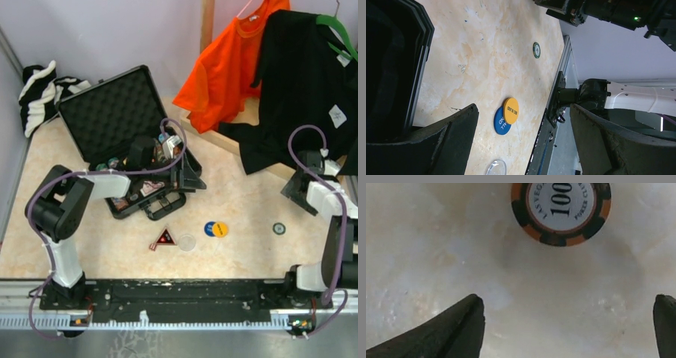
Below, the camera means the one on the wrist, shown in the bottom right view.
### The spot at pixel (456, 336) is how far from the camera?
Depth: 5 in.

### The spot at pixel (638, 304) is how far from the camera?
Depth: 7 in.

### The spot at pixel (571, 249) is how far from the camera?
Depth: 6 in.

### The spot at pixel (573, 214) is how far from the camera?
Depth: 6 in.

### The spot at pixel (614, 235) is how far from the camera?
Depth: 6 in.

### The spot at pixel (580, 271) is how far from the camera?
Depth: 6 in.

